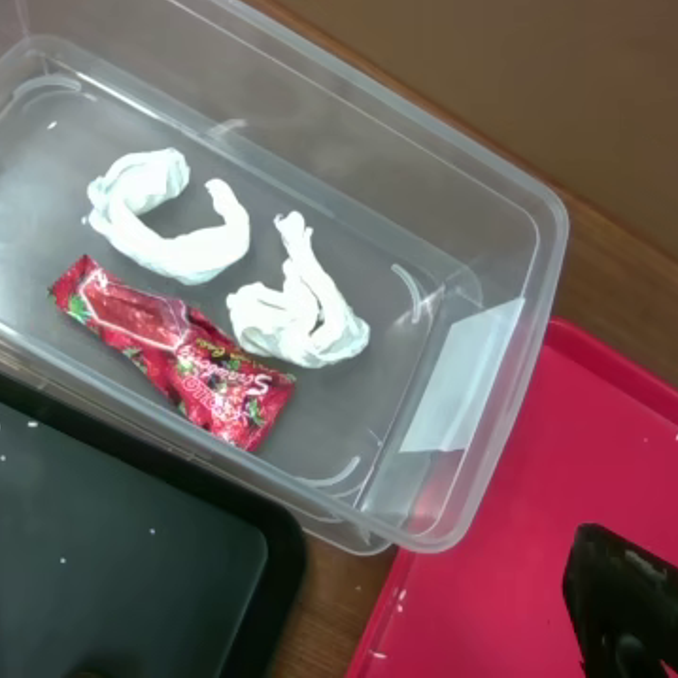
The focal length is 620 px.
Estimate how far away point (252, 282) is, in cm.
35.0
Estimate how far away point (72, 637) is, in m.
0.289
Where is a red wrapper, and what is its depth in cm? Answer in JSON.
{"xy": [223, 388], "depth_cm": 32.2}
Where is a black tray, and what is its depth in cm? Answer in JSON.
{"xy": [144, 556], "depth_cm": 30.6}
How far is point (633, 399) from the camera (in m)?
0.396
